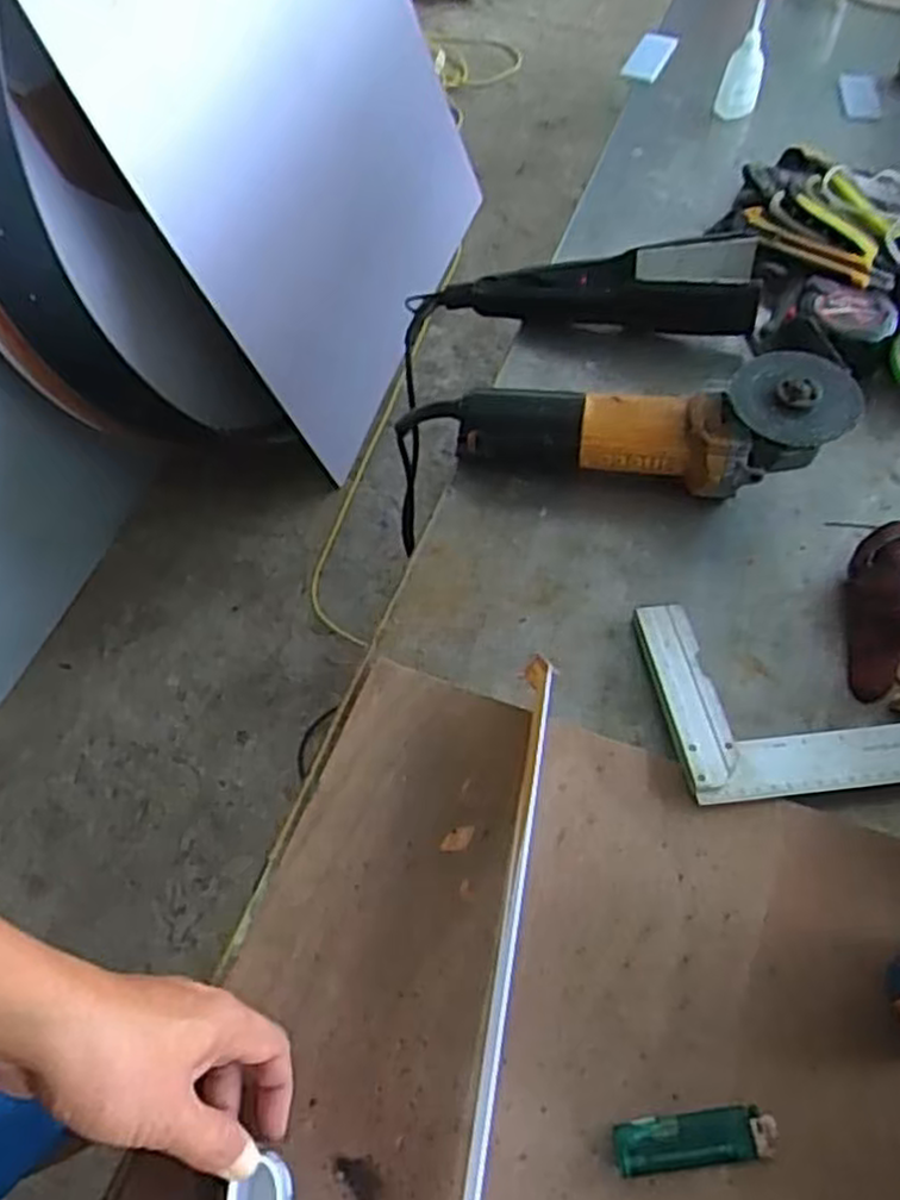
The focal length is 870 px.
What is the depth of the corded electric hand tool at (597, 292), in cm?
75.7
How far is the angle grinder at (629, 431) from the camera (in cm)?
67.4
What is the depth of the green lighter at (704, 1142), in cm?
44.2
